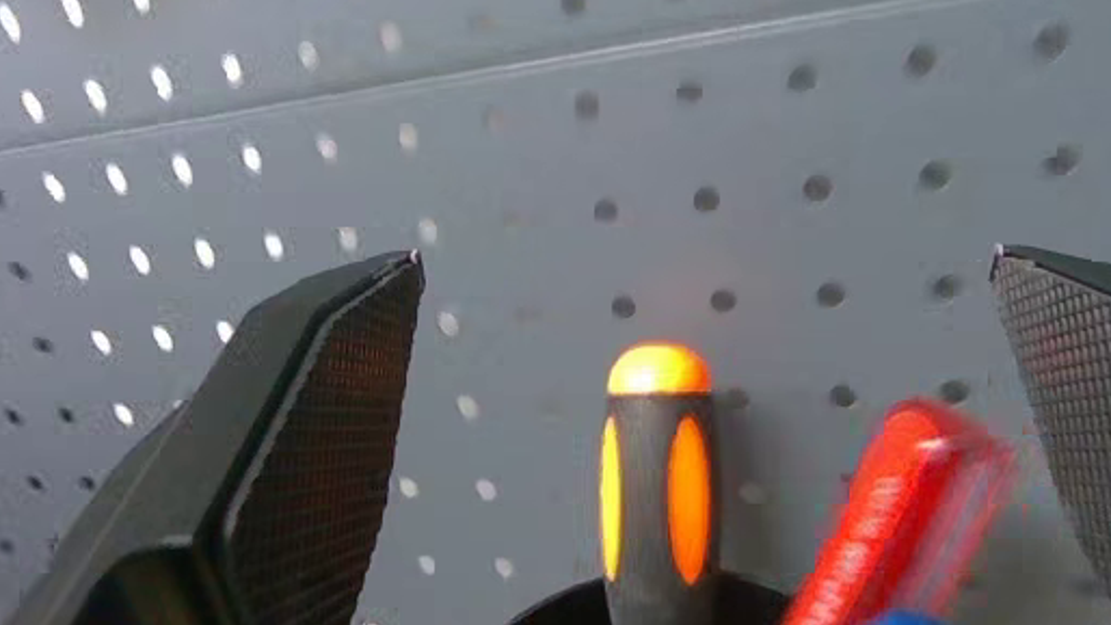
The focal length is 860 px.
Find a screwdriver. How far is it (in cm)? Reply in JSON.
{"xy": [658, 468], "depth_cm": 18.6}
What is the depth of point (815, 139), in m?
0.197
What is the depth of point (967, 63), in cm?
18.3
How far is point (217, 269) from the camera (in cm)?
26.2
